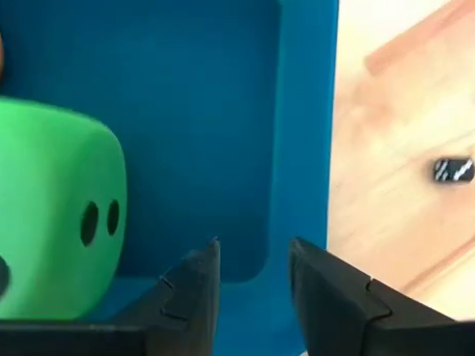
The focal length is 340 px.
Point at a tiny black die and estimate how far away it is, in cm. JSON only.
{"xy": [454, 170], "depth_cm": 18.0}
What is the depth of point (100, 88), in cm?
18.3
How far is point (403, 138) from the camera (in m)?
0.187
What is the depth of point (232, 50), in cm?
18.4
